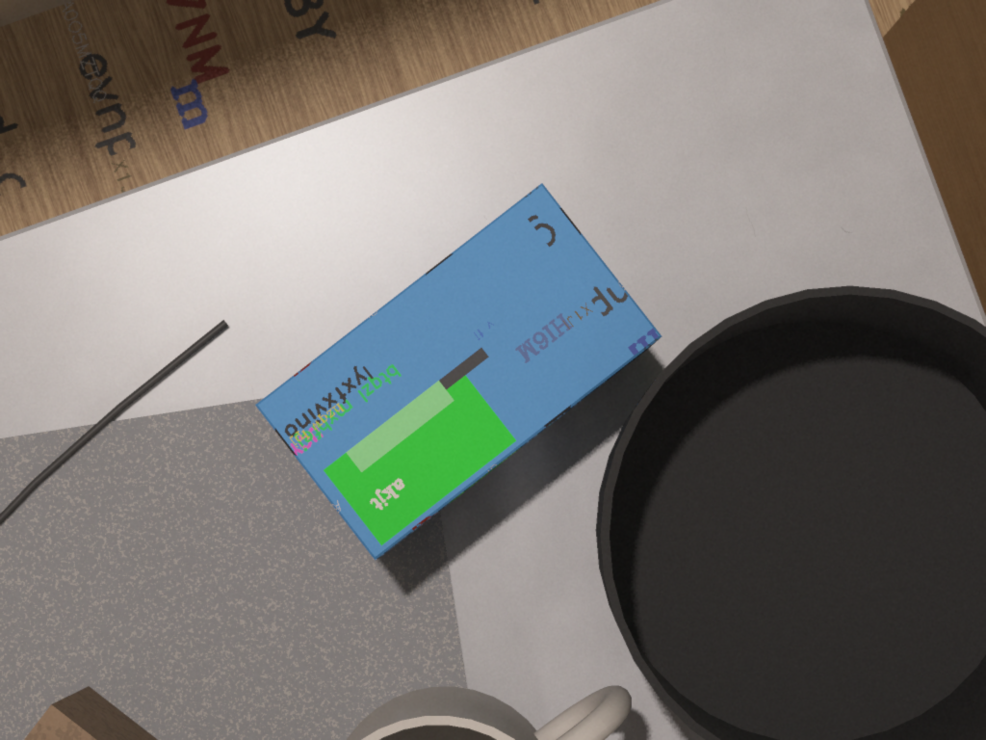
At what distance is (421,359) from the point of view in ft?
2.68

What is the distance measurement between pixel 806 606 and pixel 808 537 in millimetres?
26

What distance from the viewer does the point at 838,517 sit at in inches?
34.78

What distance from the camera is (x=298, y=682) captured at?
88.3 cm

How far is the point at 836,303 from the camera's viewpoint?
0.82m

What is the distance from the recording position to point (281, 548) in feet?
2.90

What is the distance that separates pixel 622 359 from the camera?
32.11 inches

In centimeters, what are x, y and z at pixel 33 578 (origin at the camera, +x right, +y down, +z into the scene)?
(-17.4, 7.9, 88.5)

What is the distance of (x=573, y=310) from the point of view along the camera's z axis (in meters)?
0.82

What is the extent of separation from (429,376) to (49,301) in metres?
0.17

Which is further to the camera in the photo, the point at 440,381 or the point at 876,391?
the point at 876,391

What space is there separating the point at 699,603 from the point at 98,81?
2.703ft

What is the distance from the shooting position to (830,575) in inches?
34.73

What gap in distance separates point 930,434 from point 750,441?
6.8cm

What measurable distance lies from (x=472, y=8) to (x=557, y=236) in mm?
786

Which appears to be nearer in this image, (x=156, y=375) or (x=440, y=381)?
(x=440, y=381)

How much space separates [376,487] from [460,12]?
32.08 inches

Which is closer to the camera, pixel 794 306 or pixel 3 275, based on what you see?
pixel 794 306

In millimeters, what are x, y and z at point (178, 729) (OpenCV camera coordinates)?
(-119, 136, 882)

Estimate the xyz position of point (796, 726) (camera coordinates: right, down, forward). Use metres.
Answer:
(0.114, 0.134, 0.879)

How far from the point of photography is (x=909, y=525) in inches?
34.77
